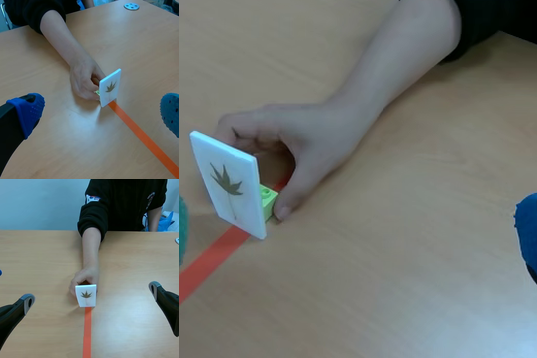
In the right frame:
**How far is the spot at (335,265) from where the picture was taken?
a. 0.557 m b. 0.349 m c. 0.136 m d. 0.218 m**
b

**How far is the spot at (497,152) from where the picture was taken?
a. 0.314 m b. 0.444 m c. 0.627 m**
b

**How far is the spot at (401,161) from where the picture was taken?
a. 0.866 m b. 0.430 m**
b

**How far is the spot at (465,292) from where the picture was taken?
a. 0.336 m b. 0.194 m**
a

